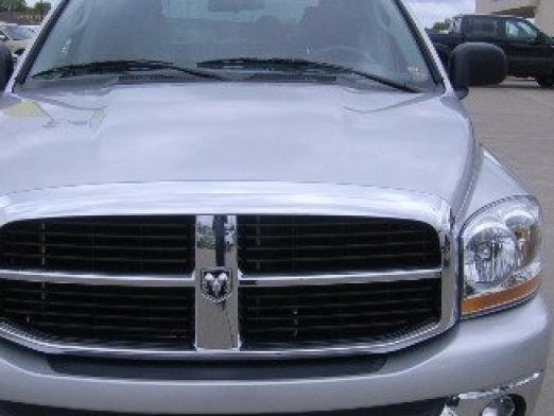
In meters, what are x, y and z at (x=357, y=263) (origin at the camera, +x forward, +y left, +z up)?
(2.42, -0.22, -0.15)

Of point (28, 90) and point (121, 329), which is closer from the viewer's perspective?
point (121, 329)

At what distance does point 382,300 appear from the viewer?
246 centimetres

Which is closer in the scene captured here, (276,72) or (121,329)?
(121,329)

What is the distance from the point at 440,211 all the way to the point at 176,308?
0.76 meters

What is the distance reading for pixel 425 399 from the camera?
240 cm

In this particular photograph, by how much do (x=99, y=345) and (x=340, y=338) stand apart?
0.65 m

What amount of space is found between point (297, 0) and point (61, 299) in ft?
6.90

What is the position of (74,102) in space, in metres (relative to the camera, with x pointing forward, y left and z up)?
(3.25, 0.74, 0.39)

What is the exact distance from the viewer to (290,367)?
7.84 feet

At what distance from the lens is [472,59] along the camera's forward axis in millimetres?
4302

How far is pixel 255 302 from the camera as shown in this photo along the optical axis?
7.91 feet

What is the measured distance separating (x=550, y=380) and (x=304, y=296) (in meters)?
2.13

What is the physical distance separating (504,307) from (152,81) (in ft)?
5.37

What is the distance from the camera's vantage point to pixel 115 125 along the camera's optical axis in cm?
286

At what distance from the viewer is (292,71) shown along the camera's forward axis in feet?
11.9

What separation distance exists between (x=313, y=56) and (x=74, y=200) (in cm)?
169

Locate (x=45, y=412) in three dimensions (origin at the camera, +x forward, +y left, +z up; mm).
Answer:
(2362, 618, -544)

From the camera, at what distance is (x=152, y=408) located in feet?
7.52

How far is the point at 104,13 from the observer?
400 cm

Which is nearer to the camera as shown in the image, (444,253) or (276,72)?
(444,253)
